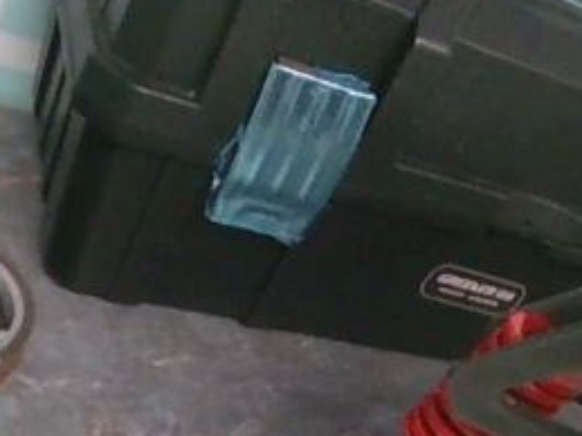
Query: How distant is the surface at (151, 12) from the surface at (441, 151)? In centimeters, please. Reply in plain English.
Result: About 14.0 cm.
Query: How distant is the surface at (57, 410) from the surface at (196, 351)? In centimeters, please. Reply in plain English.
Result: About 8.5 cm.
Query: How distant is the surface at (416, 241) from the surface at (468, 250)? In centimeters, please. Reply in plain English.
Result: About 3.0 cm.
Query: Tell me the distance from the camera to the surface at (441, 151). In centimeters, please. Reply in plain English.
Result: Roughly 39.6 cm.
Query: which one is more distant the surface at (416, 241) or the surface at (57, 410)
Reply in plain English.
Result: The surface at (416, 241), I'd say.
